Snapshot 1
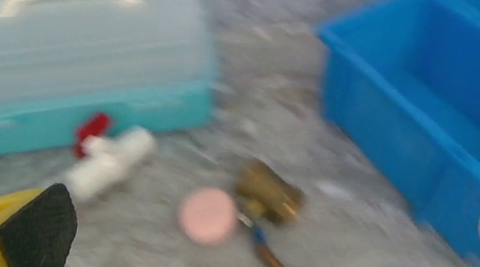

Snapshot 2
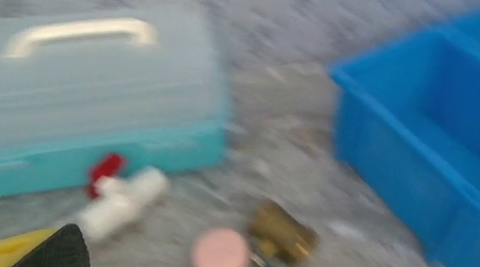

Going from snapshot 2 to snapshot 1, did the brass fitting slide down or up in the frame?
up
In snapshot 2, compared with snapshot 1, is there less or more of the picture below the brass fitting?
less
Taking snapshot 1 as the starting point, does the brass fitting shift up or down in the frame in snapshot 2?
down
